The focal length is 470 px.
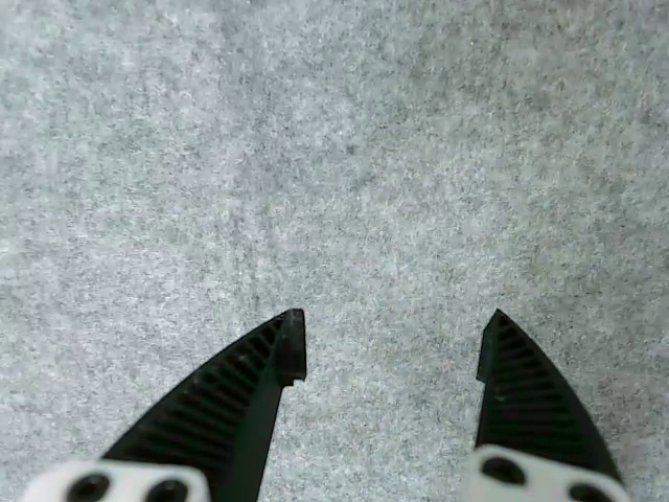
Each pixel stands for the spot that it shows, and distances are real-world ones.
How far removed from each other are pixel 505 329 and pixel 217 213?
136mm

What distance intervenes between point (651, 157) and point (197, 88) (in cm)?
19.0

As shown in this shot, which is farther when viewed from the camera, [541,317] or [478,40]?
[541,317]

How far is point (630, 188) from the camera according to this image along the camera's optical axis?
20.3 cm

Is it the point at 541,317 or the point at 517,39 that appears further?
the point at 541,317

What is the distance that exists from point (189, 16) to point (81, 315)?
14.7cm

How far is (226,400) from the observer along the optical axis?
95mm

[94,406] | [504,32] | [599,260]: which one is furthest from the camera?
[94,406]

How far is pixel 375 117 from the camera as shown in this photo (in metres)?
0.196

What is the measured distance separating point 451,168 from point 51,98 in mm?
169

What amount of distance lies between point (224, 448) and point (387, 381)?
165 mm

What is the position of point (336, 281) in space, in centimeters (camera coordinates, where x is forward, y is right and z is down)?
(22.1, 0.6, 1.6)

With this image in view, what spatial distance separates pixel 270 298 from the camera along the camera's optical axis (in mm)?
225

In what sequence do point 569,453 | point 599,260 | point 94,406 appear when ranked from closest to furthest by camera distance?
point 569,453, point 599,260, point 94,406

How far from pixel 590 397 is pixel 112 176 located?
25.0cm

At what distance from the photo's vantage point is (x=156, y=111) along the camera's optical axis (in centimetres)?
19.7

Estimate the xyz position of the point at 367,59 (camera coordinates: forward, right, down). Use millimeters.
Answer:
(188, 17, -74)

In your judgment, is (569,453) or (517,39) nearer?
(569,453)

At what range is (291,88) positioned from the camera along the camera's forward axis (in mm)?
192

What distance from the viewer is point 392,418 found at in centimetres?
24.6

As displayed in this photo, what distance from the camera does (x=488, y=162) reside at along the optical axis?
7.88 inches

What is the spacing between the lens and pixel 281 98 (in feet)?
0.636

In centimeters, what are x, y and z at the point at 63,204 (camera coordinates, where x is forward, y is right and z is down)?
(21.2, -11.5, -1.9)
